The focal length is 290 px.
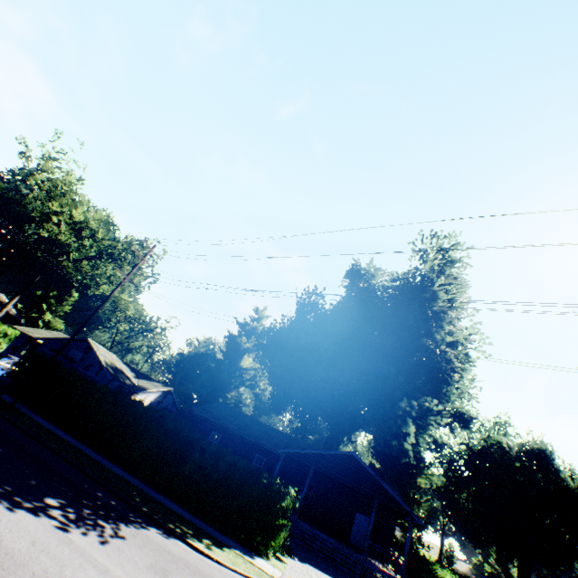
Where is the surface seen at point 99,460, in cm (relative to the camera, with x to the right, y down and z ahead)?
(-926, 848, 1413)

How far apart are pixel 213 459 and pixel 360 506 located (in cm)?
1712

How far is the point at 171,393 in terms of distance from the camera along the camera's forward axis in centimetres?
3859

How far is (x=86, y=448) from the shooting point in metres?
15.1

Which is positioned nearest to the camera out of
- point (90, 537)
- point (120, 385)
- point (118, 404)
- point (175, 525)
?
point (90, 537)

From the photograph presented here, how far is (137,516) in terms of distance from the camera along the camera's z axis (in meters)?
10.4

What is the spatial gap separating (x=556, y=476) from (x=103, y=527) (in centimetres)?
5421

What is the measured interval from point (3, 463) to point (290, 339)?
28812 millimetres

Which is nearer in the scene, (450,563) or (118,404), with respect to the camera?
(118,404)

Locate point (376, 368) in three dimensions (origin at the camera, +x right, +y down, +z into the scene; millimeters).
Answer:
(7845, 7240, 25817)

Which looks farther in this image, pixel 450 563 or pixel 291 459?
pixel 450 563

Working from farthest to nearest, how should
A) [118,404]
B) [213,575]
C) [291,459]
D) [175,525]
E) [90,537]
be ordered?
[291,459] → [118,404] → [175,525] → [213,575] → [90,537]

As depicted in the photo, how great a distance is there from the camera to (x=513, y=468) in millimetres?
41750

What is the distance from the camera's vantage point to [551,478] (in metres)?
39.6

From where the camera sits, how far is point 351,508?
24.7 metres

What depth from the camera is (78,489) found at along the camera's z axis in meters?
10.00

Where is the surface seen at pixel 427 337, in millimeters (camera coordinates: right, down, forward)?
(13172, 4781, 27496)

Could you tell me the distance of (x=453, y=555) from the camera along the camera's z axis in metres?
60.5

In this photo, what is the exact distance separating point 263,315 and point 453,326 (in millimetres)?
29990

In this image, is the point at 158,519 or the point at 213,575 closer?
the point at 213,575

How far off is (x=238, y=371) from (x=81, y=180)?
3557 cm

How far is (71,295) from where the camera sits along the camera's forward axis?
2596 inches

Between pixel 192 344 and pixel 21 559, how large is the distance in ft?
218
